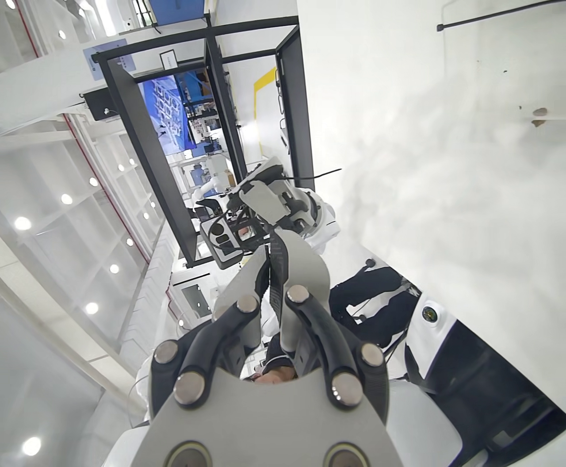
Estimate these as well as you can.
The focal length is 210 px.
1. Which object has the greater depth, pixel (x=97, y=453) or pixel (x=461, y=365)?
pixel (x=97, y=453)
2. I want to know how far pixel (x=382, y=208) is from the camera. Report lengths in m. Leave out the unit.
0.35
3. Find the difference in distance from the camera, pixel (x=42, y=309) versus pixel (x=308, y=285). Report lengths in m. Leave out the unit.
2.18
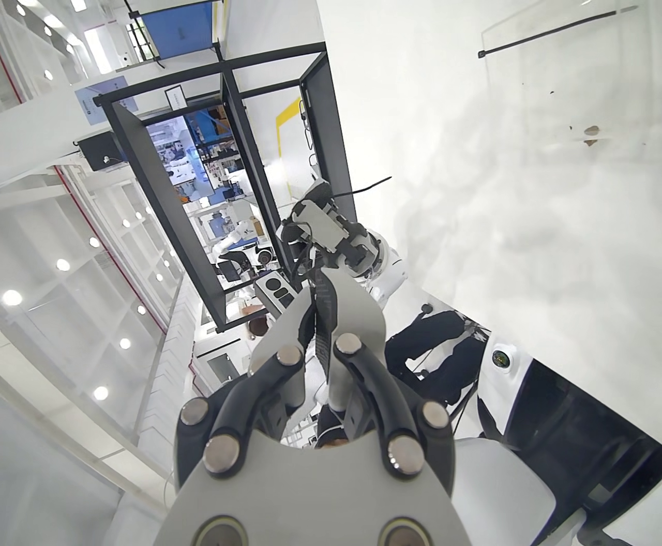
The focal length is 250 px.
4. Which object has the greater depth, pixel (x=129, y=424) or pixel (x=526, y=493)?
pixel (x=129, y=424)
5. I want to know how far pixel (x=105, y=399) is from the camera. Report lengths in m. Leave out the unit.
2.86
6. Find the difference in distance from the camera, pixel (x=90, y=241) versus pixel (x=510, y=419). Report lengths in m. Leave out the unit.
3.09
